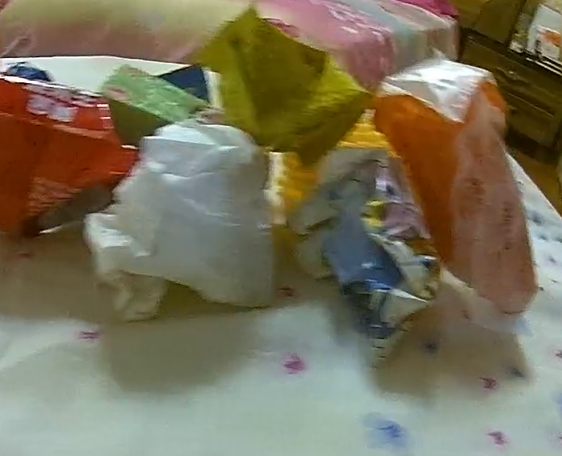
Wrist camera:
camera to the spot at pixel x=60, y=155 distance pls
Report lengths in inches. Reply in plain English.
Looking through the camera, the spot at pixel x=60, y=155 is about 7.6 in away.
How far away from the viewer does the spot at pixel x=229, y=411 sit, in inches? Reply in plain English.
Measured from the camera, the spot at pixel x=229, y=411 is 6.5 in away.
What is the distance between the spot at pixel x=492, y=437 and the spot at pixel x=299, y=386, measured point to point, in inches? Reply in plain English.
The distance separating the spot at pixel x=492, y=437 and the spot at pixel x=299, y=386 is roughly 3.3 in.
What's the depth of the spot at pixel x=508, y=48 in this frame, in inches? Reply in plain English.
Along the camera's viewing axis, the spot at pixel x=508, y=48 is 82.7 in out.
